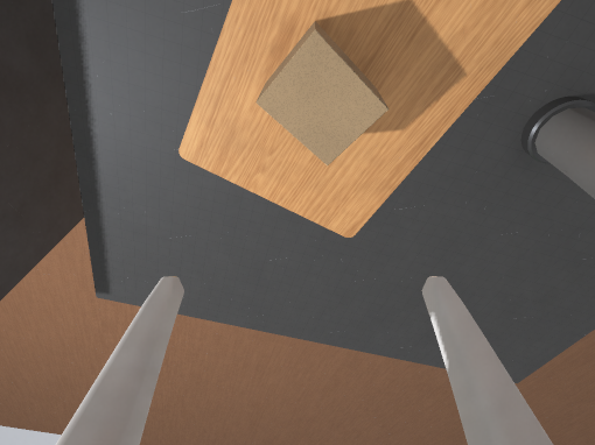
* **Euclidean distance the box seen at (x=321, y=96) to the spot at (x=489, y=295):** 22 in
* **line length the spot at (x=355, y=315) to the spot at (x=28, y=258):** 29 in
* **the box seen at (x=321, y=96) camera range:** 14 in
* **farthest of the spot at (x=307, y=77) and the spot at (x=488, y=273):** The spot at (x=488, y=273)
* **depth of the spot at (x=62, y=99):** 28 in
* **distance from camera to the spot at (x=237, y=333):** 90 in
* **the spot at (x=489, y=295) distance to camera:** 26 in
